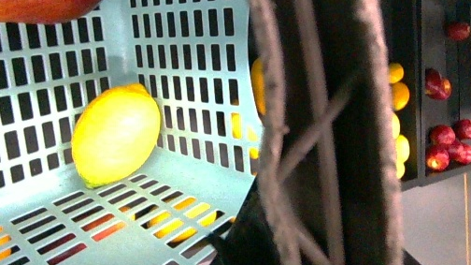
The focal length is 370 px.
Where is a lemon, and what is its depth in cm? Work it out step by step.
Location: (116, 133)
Endpoints: (72, 155), (159, 112)
Apparent size = sqrt((159 - 72)^2 + (155 - 112)^2) = 97 px
Actual size ≈ 7.4 cm
Depth = focal length * actual size / apparent size = 370 * 7.4 / 97 = 28.2 cm
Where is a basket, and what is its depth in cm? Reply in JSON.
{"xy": [167, 30], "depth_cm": 30.4}
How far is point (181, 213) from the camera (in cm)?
26.8
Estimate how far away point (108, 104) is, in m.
0.29
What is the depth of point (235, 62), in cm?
27.4
